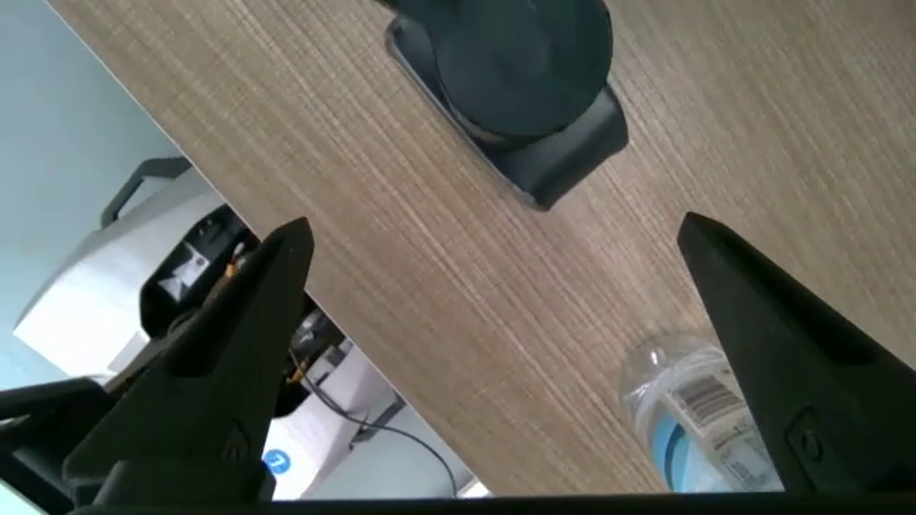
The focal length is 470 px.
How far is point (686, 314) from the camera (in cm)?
22.7
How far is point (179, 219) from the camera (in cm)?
75.3
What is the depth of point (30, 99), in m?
0.93
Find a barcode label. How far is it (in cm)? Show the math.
Position in the image: (707, 401)
Opposite edges: (685, 411), (726, 388)
Size in the image = sqrt((726 - 685)^2 + (411 - 388)^2) = 47 px
Real size ≈ 1.8 cm
Depth = focal length * real size / size in the image = 470 * 1.8 / 47 = 18.0 cm
